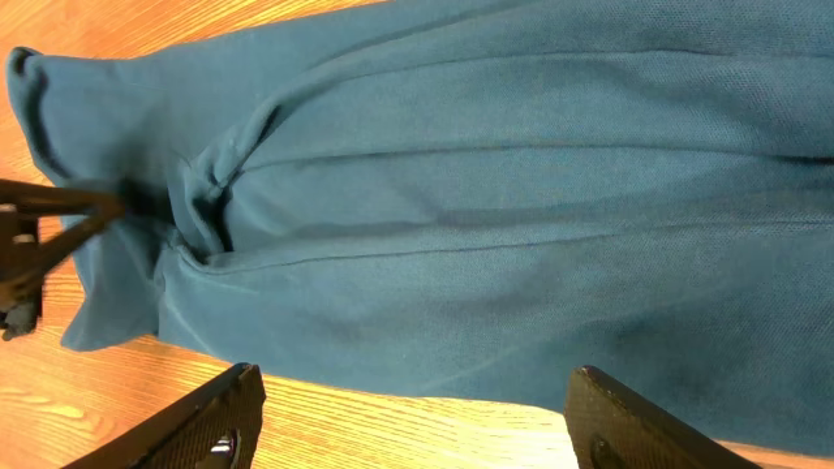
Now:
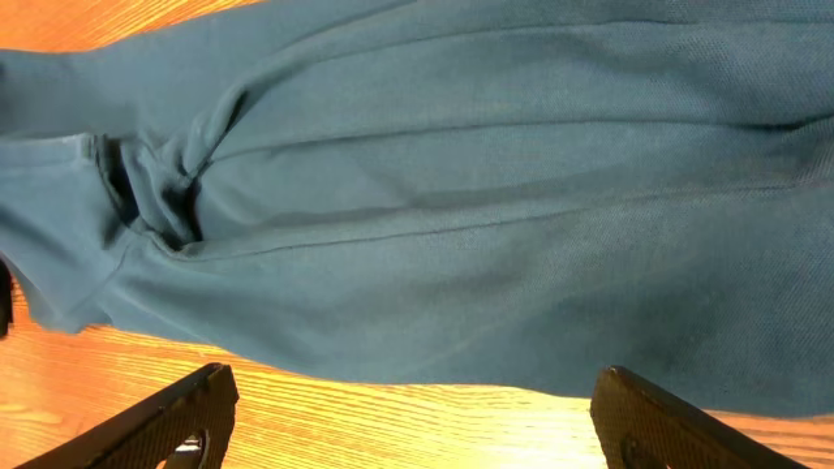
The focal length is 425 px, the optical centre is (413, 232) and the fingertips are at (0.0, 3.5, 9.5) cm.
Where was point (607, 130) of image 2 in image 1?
[638, 156]
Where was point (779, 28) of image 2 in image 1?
[820, 62]
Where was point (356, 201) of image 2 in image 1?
[384, 215]
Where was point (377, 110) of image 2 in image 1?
[407, 128]
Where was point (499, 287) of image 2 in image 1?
[525, 308]
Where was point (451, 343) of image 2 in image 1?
[476, 361]
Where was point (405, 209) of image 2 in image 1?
[432, 225]
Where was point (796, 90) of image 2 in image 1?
out of view
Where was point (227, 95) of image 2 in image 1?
[261, 109]
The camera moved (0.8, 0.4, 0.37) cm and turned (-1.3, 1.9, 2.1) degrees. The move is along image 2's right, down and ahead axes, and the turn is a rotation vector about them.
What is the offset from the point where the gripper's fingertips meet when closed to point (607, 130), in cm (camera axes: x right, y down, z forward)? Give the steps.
Same point in image 1: (638, 156)
Lens distortion: small, but the parallax is too slight for a reliable depth
Estimated depth ≈ 20.2 cm
Right of the camera = (x - centre x) · depth / focal length = (607 - 413) · 20.2 / 425 = 9.2 cm
Down from the camera = (y - centre y) · depth / focal length = (130 - 232) · 20.2 / 425 = -4.8 cm
From the fingertips = (right, down, depth) - fingertips = (9.2, -4.8, 20.2) - (0.0, 3.5, 9.5) = (9.2, -8.3, 10.7) cm
Between the fingers? no
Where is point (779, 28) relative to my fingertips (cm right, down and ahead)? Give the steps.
Same point in image 1: (820, 62)
Lens distortion: small, but the parallax is too slight for a reliable depth
Estimated depth ≈ 17.0 cm
Right of the camera ≈ 14.9 cm
Down from the camera ≈ -8.3 cm
From the fingertips = (right, down, depth) - fingertips = (14.9, -8.3, 17.0) - (0.0, 3.5, 9.5) = (14.9, -11.8, 7.5) cm
Between the fingers? no
